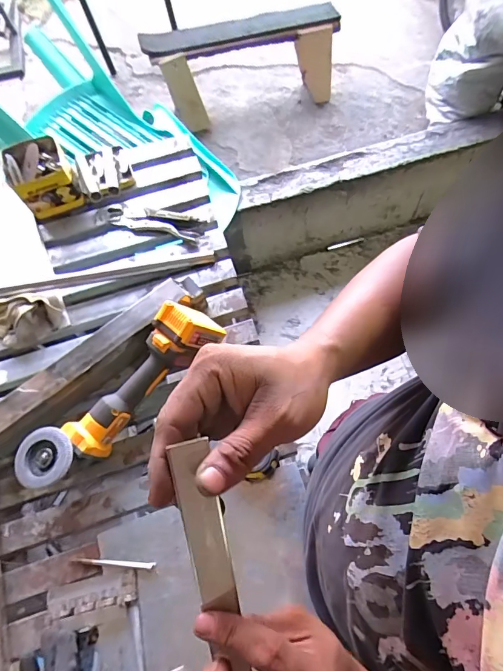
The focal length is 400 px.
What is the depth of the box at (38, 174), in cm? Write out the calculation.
Edge pixels: (22, 142), (60, 217)
True size ~ 18.2 cm
Size in pixels = sqrt((60 - 22)**2 + (217 - 142)**2) = 84 px
Distance = focal length * true size / size in pixels = 400 * 18.2 / 84 = 86.7 cm
